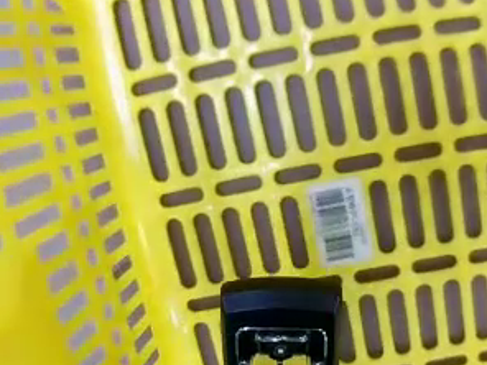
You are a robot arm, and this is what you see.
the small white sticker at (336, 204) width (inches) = 0.9
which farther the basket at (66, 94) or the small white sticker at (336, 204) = small white sticker
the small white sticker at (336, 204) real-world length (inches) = 1.5
